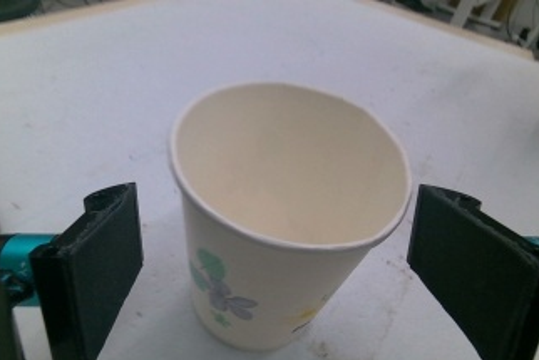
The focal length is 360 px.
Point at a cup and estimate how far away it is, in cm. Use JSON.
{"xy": [290, 169], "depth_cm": 13.8}
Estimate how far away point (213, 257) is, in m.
0.097
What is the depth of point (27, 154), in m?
0.206
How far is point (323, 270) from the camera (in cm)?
8.9
